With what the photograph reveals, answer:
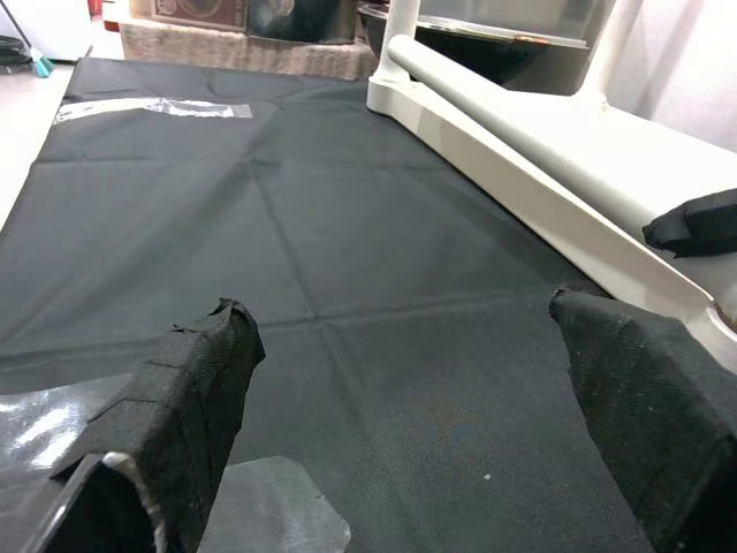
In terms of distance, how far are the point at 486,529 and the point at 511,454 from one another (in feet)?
0.112

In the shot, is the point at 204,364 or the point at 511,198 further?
the point at 511,198

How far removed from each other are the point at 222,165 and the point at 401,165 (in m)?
0.158

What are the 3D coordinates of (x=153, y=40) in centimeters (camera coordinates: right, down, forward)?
(-43.2, -47.2, 92.5)

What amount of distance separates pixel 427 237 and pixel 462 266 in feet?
0.122

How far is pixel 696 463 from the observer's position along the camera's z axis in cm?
6.2

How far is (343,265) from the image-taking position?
26.7cm

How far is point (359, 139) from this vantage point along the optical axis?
1.535 feet

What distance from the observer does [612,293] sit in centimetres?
29.7

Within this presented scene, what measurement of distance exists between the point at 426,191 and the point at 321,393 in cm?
23.8

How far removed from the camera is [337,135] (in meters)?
0.470

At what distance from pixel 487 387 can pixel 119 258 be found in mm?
190

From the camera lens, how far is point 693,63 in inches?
27.69

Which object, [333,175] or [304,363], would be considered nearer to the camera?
[304,363]

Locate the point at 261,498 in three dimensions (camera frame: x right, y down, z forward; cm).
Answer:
(-3.4, 6.8, 14.5)

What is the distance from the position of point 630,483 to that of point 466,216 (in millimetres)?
294

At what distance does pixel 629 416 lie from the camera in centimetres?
7.6

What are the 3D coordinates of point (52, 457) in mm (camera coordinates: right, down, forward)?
(-99, 56, 145)

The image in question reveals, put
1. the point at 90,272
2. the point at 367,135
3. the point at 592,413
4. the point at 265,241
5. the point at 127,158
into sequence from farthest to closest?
the point at 367,135
the point at 127,158
the point at 265,241
the point at 90,272
the point at 592,413

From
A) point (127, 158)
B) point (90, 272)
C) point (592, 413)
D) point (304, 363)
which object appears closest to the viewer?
point (592, 413)

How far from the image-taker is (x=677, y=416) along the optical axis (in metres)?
0.065

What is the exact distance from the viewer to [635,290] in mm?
281
